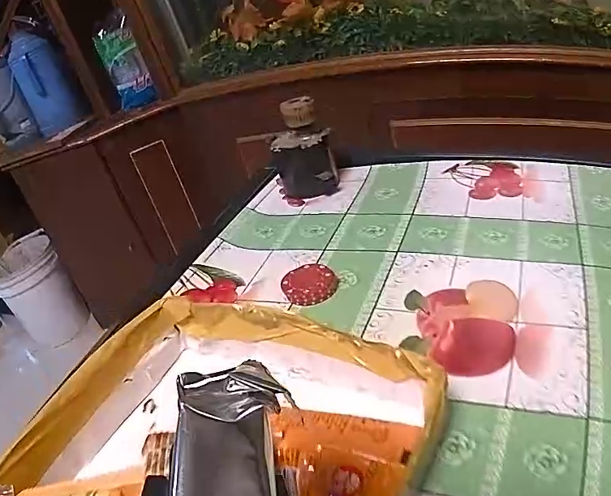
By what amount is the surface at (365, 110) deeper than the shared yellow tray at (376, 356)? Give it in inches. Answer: Roughly 35.6 inches.
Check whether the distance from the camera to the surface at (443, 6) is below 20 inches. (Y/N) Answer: N.
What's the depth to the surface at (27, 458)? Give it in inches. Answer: Roughly 8.7 inches.
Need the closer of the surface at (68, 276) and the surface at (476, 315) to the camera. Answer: The surface at (476, 315).
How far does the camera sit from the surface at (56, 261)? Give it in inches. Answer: Roughly 65.0 inches.
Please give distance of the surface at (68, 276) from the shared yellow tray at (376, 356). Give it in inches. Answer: Roughly 68.1 inches.
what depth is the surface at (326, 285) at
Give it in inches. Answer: Roughly 13.7 inches.
